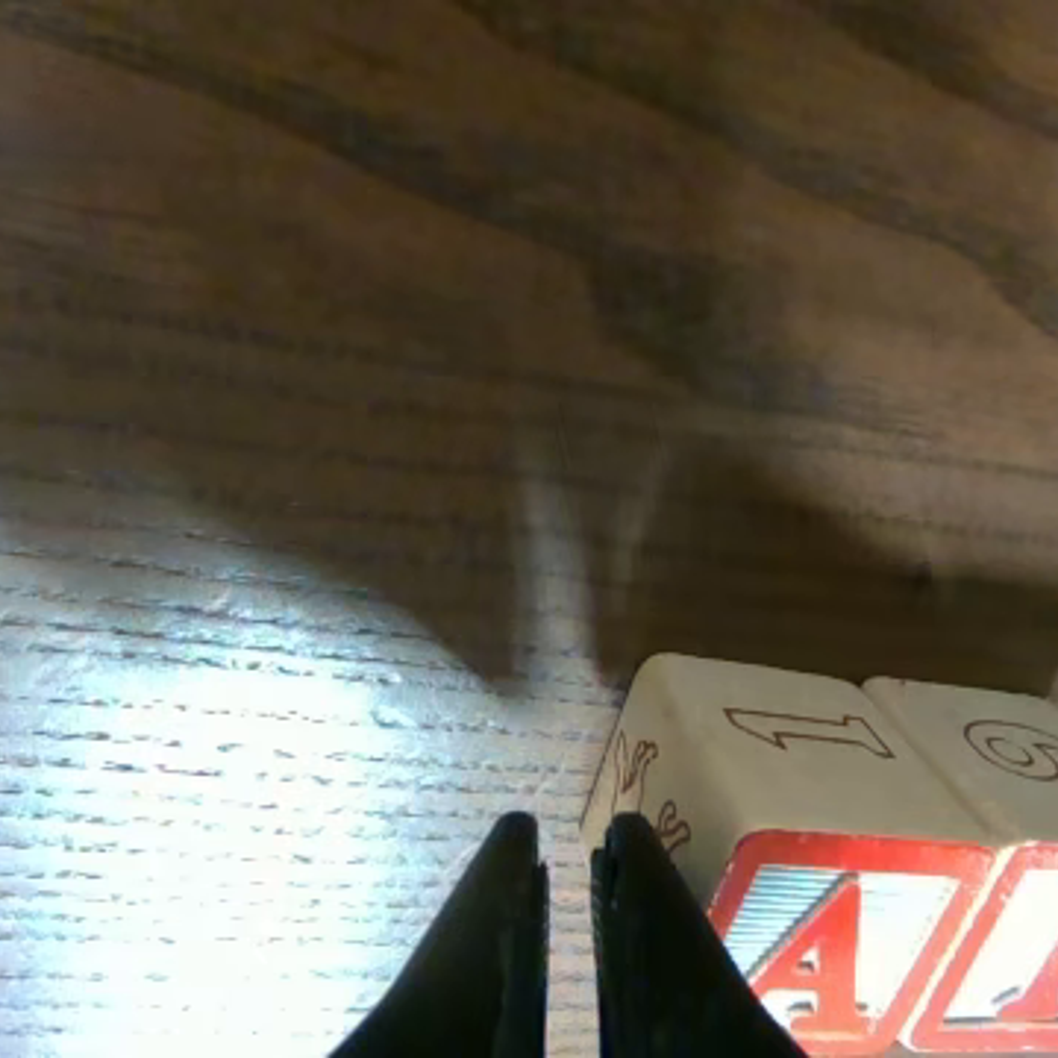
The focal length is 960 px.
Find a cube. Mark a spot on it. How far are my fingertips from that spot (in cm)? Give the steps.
Where the fingertips would meet: pixel (552, 868), depth ≈ 9.5 cm
Cube: pixel (827, 841), depth ≈ 8.8 cm
Forward = object depth - fingertip depth = 8.8 - 9.5 = -0.7 cm
Right of the fingertips ≈ 2.5 cm
Down from the fingertips ≈ -0.5 cm
Straight-line distance = sqrt(forward^2 + right^2 + down^2) = sqrt((-0.7)^2 + 2.5^2 + (-0.5)^2) = 2.6 cm
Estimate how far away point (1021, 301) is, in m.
0.102
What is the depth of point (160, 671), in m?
0.098
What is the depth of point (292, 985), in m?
0.120
